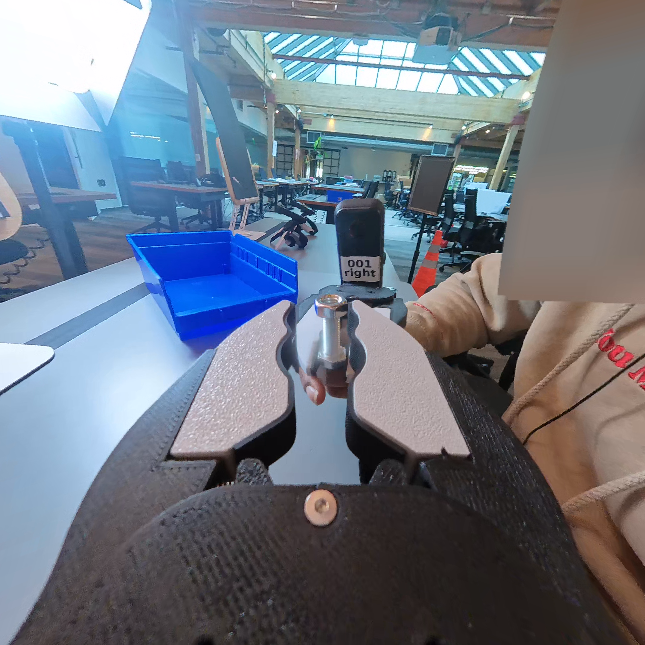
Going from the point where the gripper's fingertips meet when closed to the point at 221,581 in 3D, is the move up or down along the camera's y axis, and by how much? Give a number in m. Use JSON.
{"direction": "down", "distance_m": 0.048}

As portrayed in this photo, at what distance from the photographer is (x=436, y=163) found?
1.61 m

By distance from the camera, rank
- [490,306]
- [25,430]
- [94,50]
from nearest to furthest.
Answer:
[25,430] < [490,306] < [94,50]

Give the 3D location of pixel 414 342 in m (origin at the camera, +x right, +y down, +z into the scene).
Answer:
(0.034, 0.007, 0.099)

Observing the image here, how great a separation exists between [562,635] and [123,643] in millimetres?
59

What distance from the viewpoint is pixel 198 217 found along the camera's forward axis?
15.396 feet

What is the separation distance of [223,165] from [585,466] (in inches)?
47.22

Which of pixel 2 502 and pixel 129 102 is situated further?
pixel 129 102

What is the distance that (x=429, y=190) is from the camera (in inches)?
65.72

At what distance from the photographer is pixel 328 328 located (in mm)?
150

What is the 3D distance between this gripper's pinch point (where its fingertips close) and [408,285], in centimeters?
64.0

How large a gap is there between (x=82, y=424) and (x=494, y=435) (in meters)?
0.35

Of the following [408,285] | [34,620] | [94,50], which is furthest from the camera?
[408,285]

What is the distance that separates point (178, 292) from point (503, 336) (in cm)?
58.4

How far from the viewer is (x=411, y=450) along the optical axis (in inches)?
2.50

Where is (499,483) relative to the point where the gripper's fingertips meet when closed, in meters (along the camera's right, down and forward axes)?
(0.038, 0.043, -0.087)

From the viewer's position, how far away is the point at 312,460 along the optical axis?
0.26 metres

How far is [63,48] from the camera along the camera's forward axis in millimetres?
448

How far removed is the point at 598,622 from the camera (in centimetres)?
4.1

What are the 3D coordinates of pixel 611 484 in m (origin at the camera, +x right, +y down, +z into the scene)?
(0.195, 0.109, 0.183)

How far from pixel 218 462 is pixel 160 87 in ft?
23.50

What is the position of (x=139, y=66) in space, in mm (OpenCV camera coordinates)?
(-3051, -4287, 4523)

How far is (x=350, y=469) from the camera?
0.25 meters

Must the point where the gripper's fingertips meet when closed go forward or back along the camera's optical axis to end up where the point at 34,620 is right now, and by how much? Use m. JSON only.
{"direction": "back", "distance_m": 0.104}

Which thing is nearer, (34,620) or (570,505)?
(34,620)

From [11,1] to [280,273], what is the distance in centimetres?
49.3
